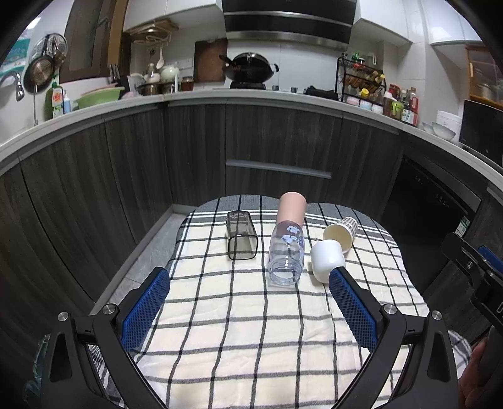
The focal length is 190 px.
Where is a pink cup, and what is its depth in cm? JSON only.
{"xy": [291, 206], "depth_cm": 44.9}
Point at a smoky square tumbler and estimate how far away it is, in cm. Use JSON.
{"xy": [241, 235], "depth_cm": 35.3}
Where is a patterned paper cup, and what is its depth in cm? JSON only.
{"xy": [340, 232], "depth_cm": 39.0}
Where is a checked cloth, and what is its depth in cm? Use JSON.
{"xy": [238, 314], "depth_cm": 28.5}
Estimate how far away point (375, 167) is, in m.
0.886
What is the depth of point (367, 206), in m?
1.022
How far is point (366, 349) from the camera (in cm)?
21.6
